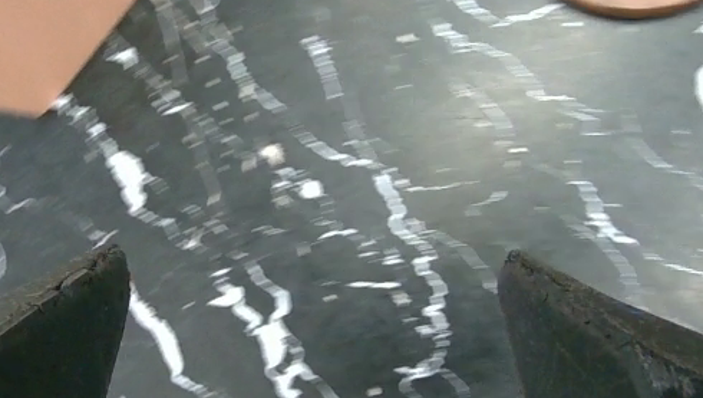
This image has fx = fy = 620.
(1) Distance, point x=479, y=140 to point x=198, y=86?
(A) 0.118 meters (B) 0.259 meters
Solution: (A)
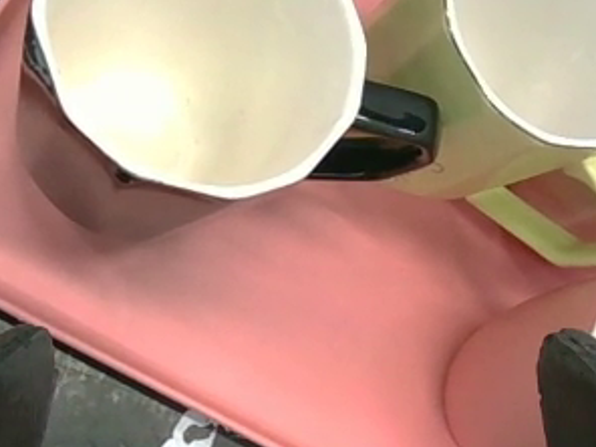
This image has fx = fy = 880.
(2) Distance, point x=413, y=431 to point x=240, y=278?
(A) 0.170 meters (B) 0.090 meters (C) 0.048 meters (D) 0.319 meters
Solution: (B)
